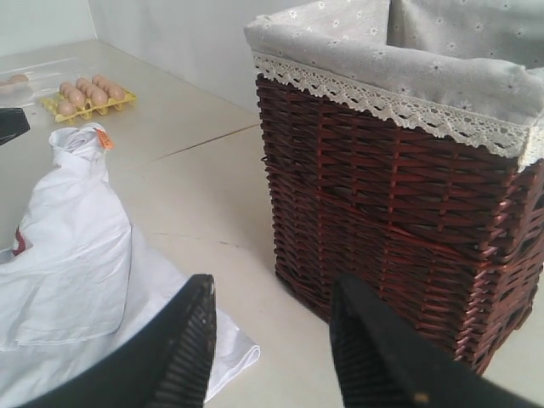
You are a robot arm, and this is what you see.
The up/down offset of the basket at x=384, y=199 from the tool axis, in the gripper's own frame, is 0.069m down.
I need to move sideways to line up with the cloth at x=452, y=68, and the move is 0.122m to the right.
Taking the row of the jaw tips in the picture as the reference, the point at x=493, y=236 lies above it.
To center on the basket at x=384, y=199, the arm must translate right.
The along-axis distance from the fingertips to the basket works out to 0.250m.
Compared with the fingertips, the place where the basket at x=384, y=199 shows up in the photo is higher.
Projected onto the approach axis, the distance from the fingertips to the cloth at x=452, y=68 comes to 0.189m.
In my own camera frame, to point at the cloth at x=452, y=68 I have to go up.
